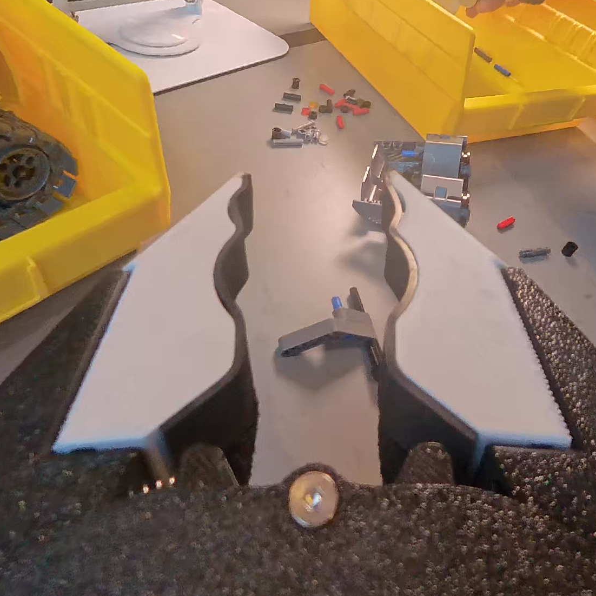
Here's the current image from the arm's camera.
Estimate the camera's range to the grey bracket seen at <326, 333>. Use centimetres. About 21.5 centimetres.
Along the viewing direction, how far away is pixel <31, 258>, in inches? About 7.1 inches.
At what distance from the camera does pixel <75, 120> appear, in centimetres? About 22.6 centimetres.
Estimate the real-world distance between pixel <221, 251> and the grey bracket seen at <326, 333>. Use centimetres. About 12.2 centimetres.
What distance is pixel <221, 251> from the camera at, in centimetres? About 10.0 centimetres.
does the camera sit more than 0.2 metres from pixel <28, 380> No.
